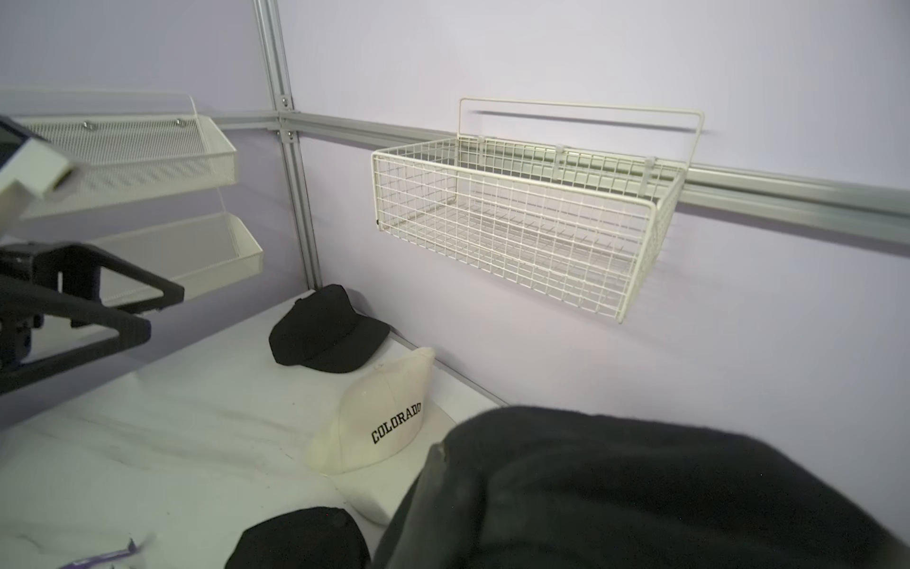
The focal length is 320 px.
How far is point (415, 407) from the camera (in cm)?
48.1
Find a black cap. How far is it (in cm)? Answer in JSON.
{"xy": [323, 336], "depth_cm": 63.3}
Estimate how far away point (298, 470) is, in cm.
45.1
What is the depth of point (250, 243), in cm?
61.5
